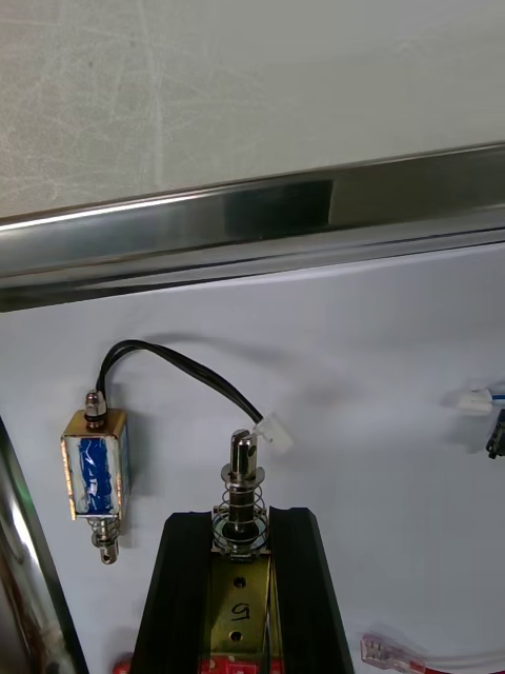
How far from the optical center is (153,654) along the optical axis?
2.57 inches

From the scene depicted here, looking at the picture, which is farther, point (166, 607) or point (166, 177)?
point (166, 177)

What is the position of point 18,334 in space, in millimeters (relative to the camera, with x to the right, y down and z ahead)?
(-67, 2, 122)

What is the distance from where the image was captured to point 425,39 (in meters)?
0.098

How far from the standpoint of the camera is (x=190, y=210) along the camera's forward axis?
82 millimetres

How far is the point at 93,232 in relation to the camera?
3.33 inches

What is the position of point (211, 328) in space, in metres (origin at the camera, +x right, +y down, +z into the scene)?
(-0.009, 0.000, 0.118)

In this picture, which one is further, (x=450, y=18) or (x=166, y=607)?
(x=450, y=18)

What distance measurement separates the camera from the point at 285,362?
0.119m

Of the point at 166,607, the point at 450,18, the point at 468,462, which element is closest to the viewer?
the point at 166,607

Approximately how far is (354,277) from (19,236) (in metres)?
0.081

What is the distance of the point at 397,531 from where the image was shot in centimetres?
13.2

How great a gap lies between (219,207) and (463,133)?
0.224 feet

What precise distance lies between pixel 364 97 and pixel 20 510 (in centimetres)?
16.4

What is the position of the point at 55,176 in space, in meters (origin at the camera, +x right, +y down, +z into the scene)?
(-0.051, -0.041, 0.112)

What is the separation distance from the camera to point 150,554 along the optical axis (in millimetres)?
142

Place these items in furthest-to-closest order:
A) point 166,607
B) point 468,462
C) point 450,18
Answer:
1. point 468,462
2. point 450,18
3. point 166,607

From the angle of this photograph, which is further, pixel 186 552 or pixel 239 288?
pixel 239 288

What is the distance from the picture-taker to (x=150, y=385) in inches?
4.88

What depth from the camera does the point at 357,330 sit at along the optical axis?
4.54 inches

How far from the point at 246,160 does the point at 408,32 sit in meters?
0.048

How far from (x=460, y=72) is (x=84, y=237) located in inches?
3.82

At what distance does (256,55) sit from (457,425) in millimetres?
115
